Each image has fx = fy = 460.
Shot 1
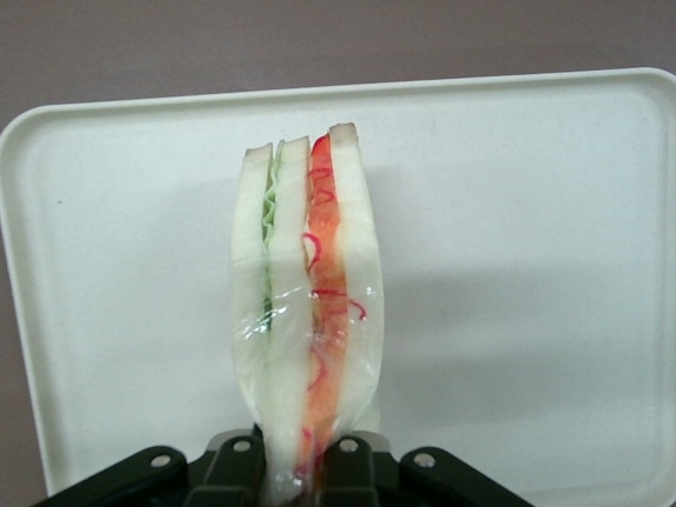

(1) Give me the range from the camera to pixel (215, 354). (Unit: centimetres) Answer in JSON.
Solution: {"estimate_cm": 25.7}
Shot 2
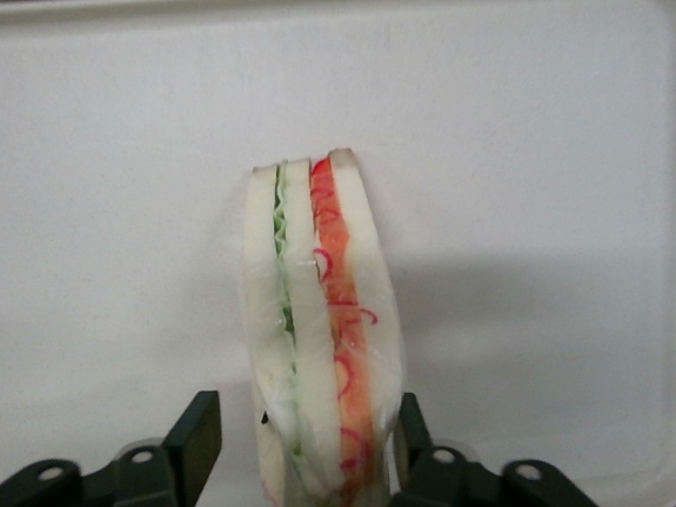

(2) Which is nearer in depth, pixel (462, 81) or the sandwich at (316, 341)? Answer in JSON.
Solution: {"estimate": "sandwich at (316, 341)"}
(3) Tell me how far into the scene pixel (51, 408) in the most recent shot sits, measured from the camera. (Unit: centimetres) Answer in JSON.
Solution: {"estimate_cm": 21.6}
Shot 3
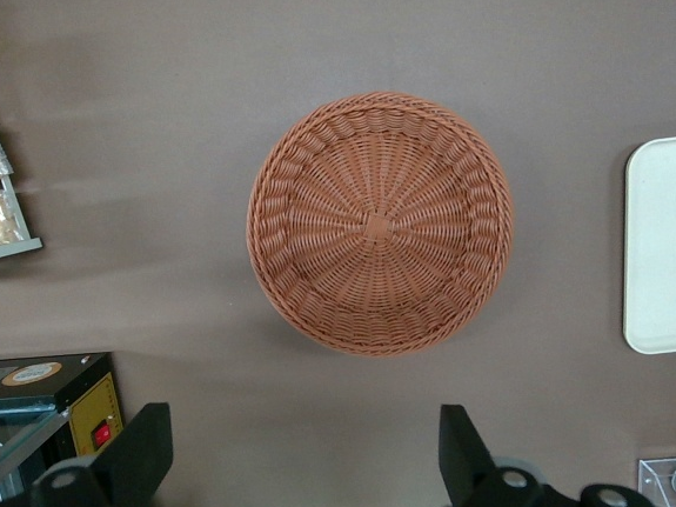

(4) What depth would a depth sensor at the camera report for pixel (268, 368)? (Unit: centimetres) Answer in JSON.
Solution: {"estimate_cm": 59.9}
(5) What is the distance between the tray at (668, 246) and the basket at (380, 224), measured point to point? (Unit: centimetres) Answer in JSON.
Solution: {"estimate_cm": 35.2}
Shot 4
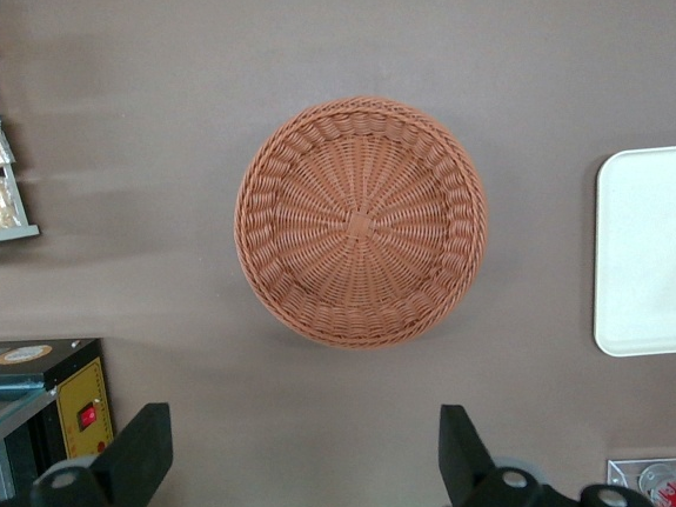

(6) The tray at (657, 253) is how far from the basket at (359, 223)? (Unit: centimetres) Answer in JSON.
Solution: {"estimate_cm": 38.0}
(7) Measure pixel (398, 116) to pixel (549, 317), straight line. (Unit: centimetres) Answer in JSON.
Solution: {"estimate_cm": 32.9}
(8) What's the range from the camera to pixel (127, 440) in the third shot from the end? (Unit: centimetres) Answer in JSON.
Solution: {"estimate_cm": 21.9}
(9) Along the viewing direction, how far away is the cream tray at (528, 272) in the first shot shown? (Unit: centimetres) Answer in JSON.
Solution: {"estimate_cm": 26.2}
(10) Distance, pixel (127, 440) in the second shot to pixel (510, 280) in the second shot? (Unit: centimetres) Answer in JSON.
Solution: {"estimate_cm": 20.1}
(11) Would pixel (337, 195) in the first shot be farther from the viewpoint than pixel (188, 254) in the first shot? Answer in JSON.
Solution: {"estimate": false}
